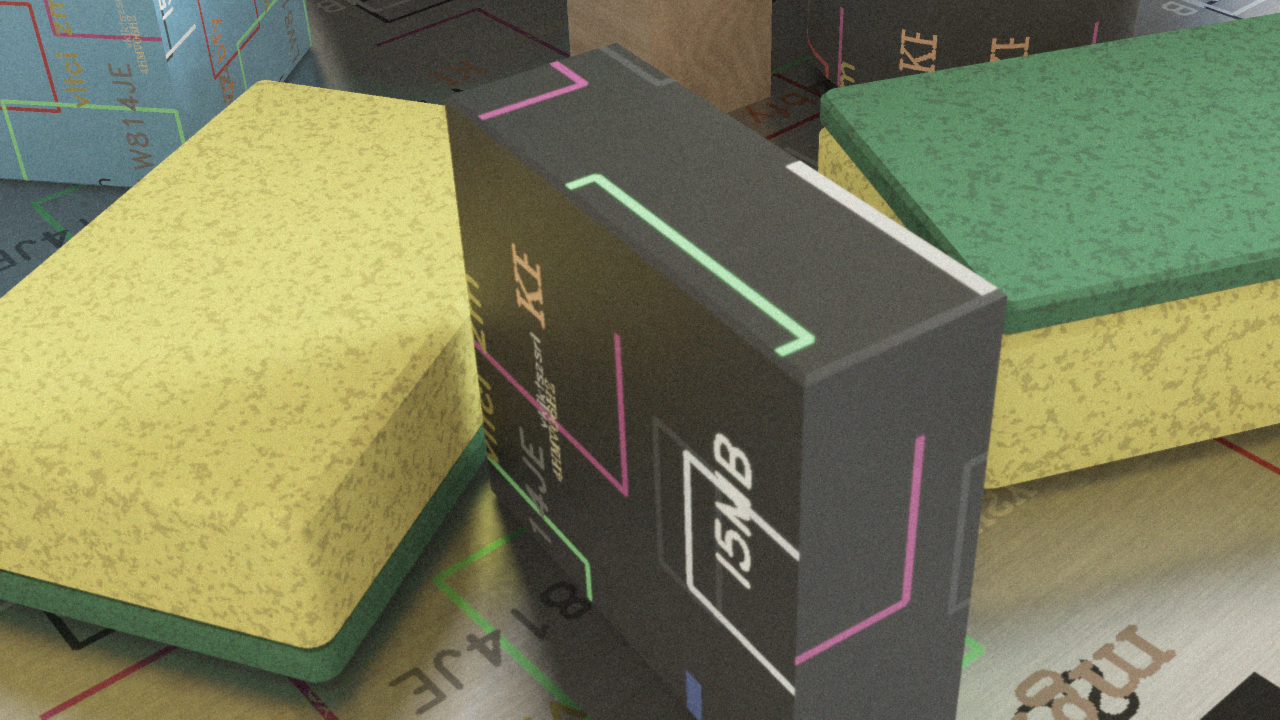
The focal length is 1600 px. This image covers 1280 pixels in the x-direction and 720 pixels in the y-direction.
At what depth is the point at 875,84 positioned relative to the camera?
0.942 ft

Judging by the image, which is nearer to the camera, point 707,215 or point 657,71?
point 707,215

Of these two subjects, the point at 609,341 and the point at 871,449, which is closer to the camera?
the point at 871,449

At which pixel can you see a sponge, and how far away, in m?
(246, 386), 0.231 m

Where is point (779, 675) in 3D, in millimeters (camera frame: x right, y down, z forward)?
(17, 38, 191)

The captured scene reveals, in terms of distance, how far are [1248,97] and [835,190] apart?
12.2cm

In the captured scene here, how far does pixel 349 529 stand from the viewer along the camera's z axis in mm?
221

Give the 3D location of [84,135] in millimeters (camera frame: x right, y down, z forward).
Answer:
(-116, -47, 334)

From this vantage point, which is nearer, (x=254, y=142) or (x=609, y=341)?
(x=609, y=341)

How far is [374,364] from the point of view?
9.21 inches

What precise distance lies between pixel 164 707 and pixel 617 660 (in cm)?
6.4

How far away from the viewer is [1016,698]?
0.220 m

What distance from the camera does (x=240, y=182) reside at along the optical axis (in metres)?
0.278

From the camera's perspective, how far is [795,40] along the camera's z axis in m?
0.387

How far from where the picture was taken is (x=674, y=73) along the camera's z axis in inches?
13.55

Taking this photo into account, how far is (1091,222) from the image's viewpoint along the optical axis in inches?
9.75

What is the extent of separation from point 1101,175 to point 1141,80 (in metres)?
0.036

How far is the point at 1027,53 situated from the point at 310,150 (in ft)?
0.486
